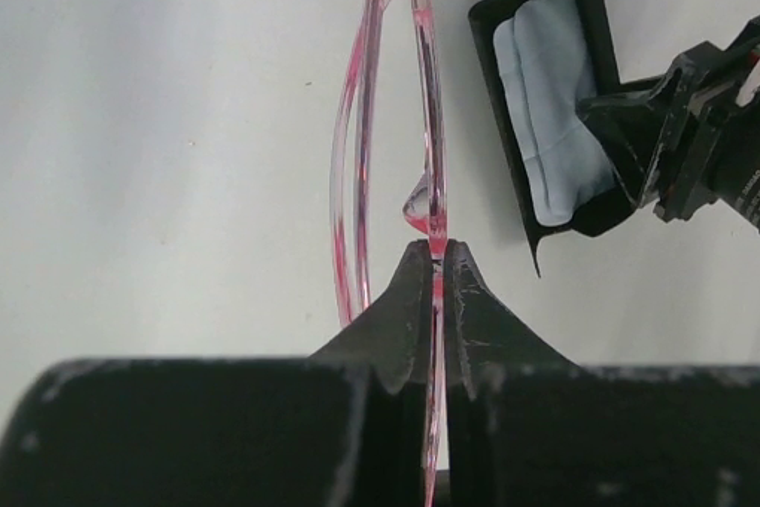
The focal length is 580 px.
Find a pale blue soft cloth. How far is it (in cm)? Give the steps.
Pixel: (546, 70)
Endpoints: (529, 2), (578, 206)
Apparent size = √((578 - 529)² + (206 - 2)²) = 210 px
Real size ≈ 13.0 cm
Depth = focal length × real size / apparent size = 580 × 13.0 / 210 = 35.9 cm
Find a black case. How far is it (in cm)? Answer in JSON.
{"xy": [608, 209], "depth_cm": 37.0}
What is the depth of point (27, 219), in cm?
23.5
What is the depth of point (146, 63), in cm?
24.5
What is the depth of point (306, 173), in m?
0.29
